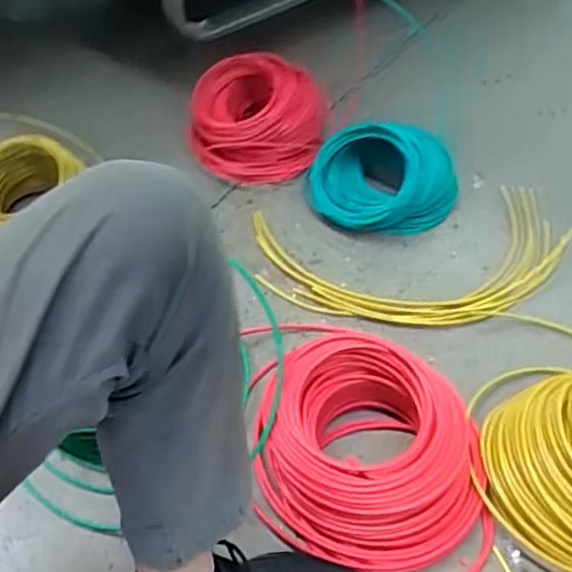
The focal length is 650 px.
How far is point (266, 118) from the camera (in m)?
1.07
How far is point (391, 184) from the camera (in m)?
0.98
